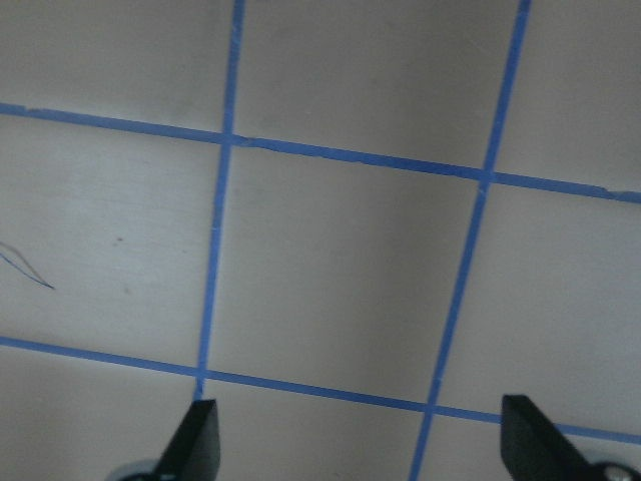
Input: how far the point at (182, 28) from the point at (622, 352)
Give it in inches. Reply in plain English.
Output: The distance from the point at (182, 28) to the point at (622, 352) is 20.2 inches.
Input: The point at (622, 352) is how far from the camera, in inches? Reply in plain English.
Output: The point at (622, 352) has a depth from the camera of 17.9 inches.
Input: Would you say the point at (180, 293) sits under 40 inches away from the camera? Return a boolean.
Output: True
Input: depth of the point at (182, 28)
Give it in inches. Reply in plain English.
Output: Seen from the camera, the point at (182, 28) lies at a depth of 16.0 inches.
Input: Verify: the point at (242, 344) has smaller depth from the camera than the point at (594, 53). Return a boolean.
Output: False
